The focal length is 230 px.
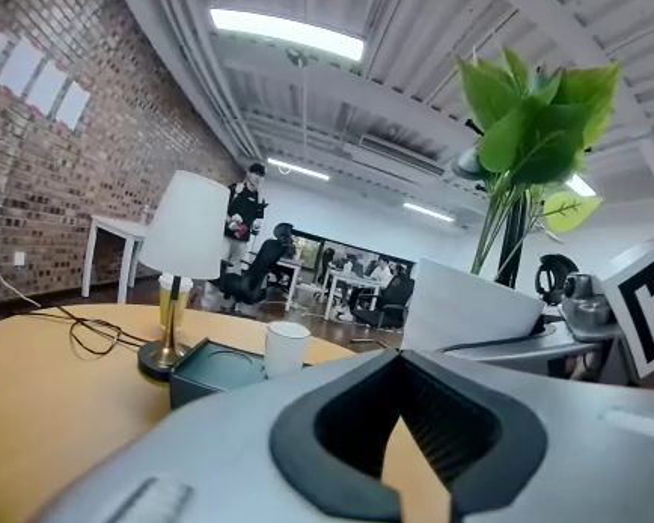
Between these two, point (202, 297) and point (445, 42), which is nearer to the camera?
point (445, 42)

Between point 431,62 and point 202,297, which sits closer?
point 431,62

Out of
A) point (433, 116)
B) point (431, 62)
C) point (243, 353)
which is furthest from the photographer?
point (433, 116)

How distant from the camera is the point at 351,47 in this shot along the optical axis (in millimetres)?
1143

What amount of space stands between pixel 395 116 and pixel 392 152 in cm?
78.1

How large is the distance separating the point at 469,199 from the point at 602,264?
8.634 ft

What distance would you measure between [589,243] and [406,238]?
11.289ft

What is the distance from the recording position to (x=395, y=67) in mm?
1732

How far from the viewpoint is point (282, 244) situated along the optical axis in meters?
2.388

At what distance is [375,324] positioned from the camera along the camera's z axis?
237.7cm

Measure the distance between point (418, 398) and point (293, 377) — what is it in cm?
5.4

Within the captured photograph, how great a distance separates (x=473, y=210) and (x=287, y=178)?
13.200ft

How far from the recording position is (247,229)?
2.608m

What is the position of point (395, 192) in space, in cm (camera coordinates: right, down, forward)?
(139.5, -146.2, 448.8)

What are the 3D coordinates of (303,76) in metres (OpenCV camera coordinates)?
(-0.329, -1.752, 1.855)

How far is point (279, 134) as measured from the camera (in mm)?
3475

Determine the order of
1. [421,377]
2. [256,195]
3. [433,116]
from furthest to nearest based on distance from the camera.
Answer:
[256,195] > [433,116] > [421,377]

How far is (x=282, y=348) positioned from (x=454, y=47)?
2.349 meters

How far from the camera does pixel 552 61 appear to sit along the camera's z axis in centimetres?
80.8

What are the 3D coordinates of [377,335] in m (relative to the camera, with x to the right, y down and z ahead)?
(0.727, 1.138, 3.376)

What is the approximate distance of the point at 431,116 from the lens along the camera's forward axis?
2051 mm

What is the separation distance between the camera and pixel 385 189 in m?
4.637
